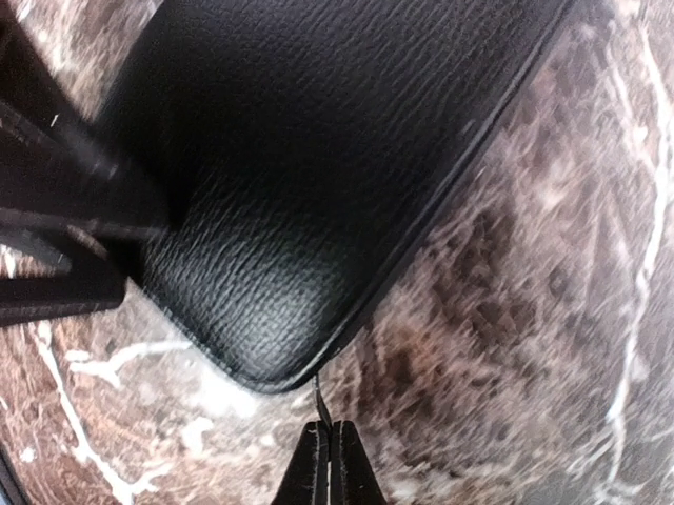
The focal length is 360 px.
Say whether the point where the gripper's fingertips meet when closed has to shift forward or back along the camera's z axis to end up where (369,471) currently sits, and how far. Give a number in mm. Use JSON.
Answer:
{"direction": "back", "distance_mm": 27}

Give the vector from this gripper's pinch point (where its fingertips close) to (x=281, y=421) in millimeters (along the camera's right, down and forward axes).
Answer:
(-16, 5, 18)

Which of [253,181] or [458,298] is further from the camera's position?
[458,298]

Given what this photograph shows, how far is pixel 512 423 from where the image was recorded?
0.331 ft

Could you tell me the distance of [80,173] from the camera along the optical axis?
63mm

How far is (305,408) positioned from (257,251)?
0.196ft

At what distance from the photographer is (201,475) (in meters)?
0.12

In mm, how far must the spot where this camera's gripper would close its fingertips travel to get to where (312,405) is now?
17

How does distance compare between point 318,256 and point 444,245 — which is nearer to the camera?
point 318,256

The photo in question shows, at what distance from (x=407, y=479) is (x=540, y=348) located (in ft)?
0.21

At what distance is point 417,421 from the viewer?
0.10 m

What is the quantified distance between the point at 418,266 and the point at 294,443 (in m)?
0.07

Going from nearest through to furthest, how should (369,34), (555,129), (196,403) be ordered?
(369,34)
(555,129)
(196,403)

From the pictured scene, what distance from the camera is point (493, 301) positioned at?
0.10 m

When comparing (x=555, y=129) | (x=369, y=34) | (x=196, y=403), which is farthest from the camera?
(x=196, y=403)

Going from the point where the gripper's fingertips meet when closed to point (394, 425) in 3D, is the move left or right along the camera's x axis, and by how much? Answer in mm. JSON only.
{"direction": "right", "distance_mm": 21}

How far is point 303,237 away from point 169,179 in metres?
0.04

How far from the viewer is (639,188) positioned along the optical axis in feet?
0.29

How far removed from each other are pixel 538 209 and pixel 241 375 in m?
0.10

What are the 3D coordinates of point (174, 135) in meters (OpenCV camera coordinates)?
(-0.040, -0.031, 0.085)

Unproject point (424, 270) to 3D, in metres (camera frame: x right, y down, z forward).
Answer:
(0.028, 0.005, 0.101)

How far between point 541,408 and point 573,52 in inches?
4.73

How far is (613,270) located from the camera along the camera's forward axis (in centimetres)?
9.2

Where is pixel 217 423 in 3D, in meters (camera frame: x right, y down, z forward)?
(-0.039, 0.061, 0.116)

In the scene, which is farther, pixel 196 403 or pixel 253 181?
pixel 196 403

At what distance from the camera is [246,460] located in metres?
0.12

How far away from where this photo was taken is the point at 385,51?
0.235ft
